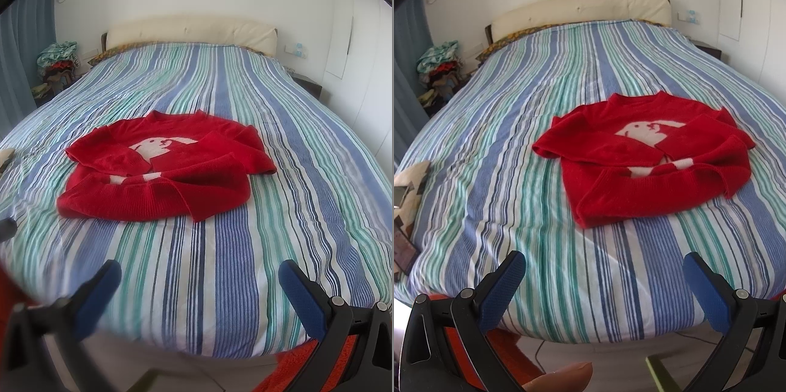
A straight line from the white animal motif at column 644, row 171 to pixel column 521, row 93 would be 0.576 meters long.
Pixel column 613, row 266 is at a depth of 0.235 meters.
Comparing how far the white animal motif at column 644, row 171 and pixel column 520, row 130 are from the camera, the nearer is the white animal motif at column 644, row 171.
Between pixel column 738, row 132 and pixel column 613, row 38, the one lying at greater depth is pixel column 613, row 38.
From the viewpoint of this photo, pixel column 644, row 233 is 0.255 meters away.
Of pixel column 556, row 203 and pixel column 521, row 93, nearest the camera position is pixel column 556, row 203.
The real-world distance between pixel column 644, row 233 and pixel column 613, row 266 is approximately 0.065 meters.
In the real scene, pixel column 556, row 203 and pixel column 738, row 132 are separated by 0.409 meters, point to point.
